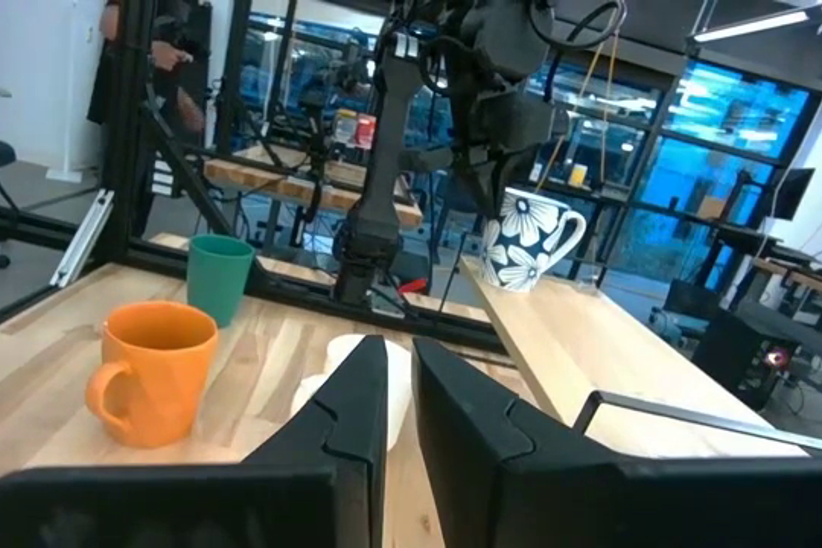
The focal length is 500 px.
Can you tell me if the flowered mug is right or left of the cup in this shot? Right
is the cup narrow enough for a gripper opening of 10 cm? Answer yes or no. Yes
